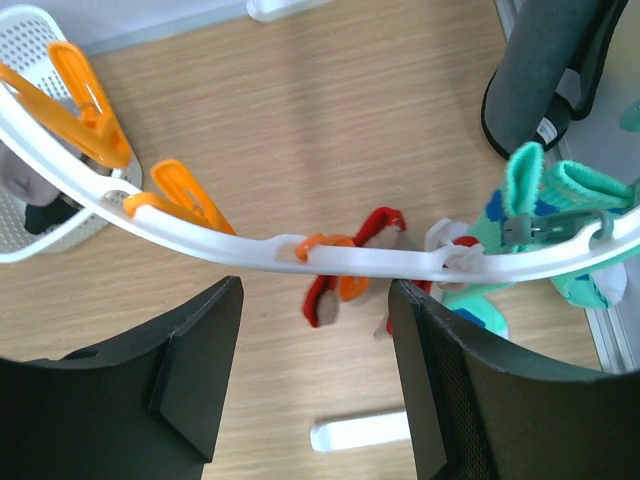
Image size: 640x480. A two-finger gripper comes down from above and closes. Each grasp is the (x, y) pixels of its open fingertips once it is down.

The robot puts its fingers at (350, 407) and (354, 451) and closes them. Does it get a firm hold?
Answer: Yes

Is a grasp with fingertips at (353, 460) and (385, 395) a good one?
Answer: Yes

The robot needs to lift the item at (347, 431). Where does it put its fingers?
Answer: [[353, 406], [362, 451]]

